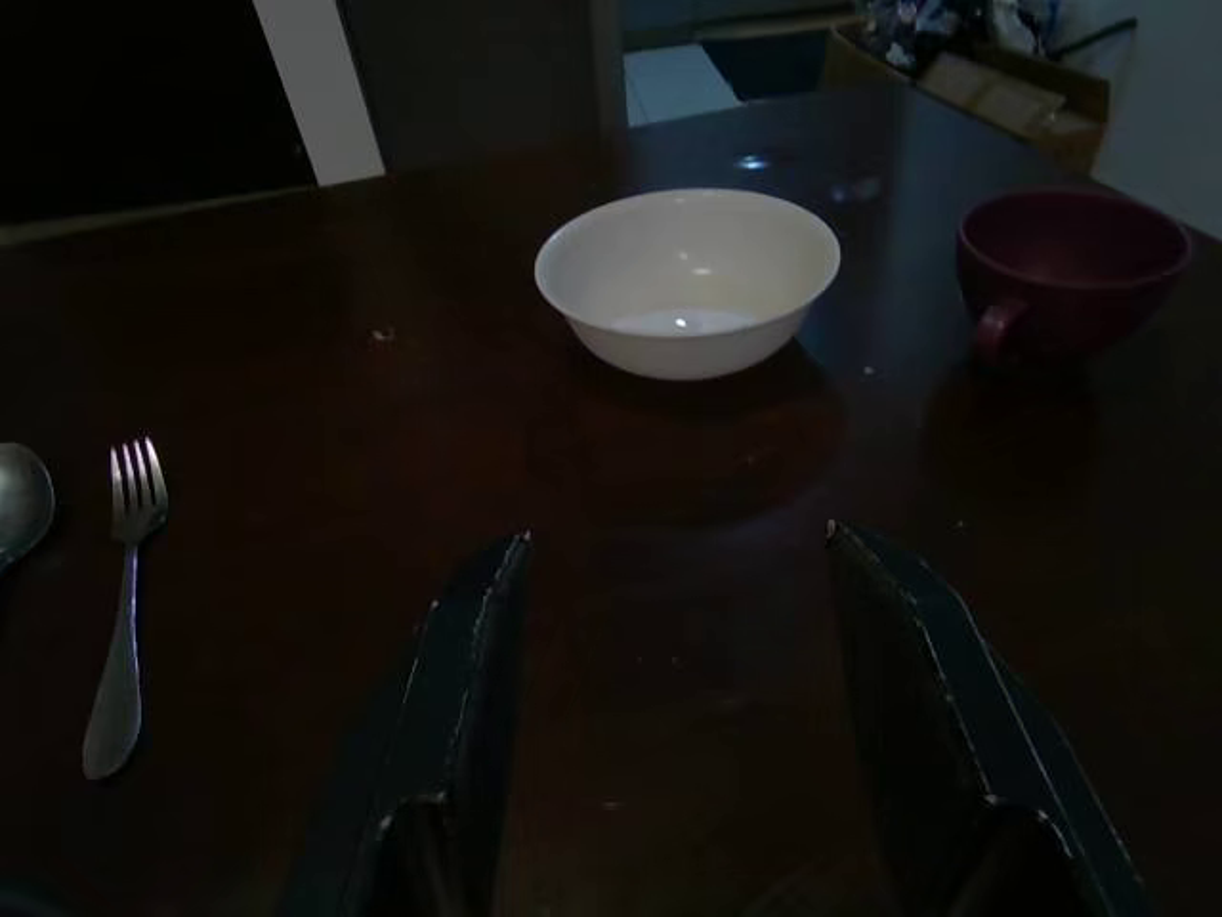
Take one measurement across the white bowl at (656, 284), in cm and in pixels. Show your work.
Real size ≈ 13.9 cm
Edges: (537, 284), (829, 284)
Size in pixels = 829 - 537 = 292 px
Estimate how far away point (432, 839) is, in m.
0.066
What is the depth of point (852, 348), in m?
0.403
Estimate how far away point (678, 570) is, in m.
0.305
